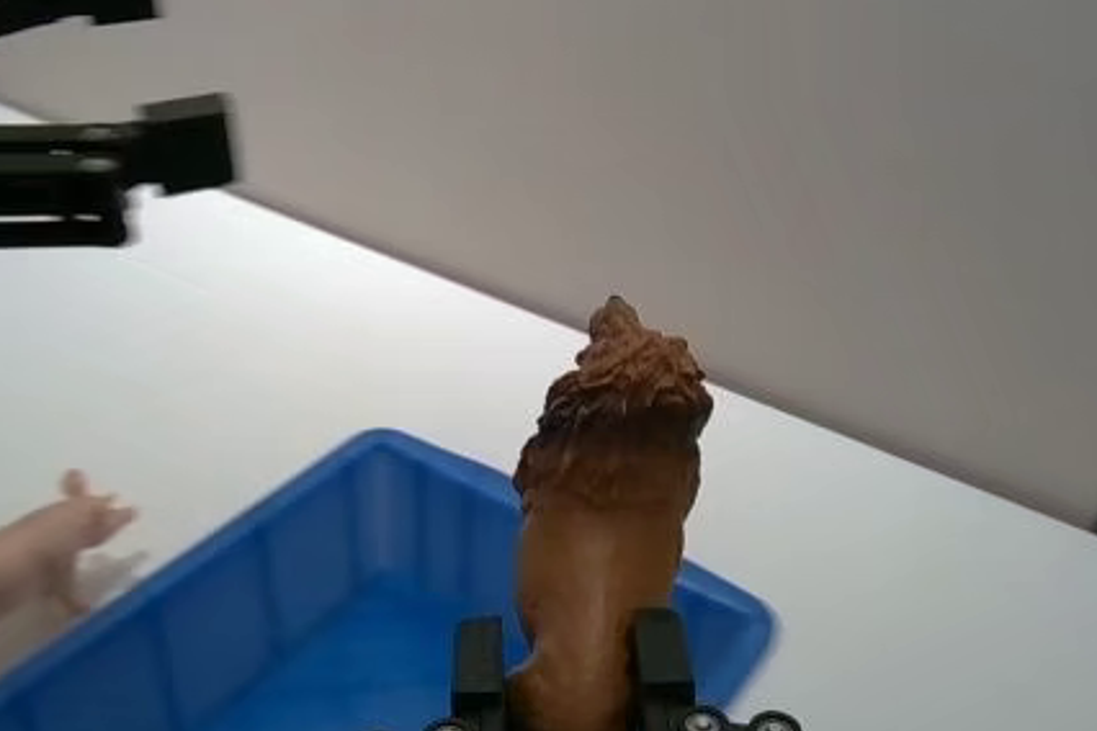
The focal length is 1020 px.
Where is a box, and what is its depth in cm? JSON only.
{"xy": [181, 644], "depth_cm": 33.6}
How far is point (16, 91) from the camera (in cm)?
87.1
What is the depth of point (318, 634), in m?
0.397
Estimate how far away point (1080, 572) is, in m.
0.460
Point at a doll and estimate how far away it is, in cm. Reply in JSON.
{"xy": [606, 513], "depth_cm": 17.0}
